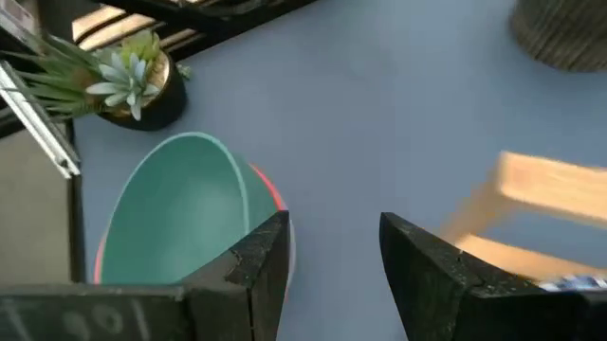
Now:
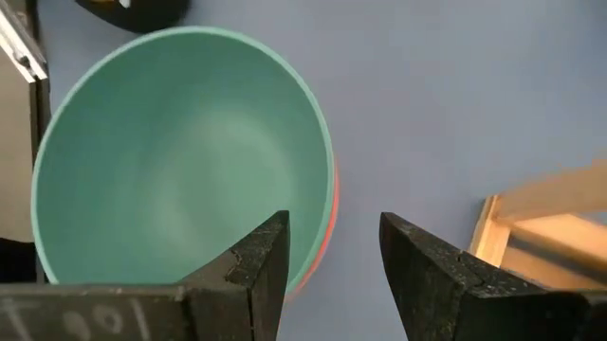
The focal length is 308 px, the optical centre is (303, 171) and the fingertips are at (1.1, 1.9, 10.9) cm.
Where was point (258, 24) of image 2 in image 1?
[238, 118]
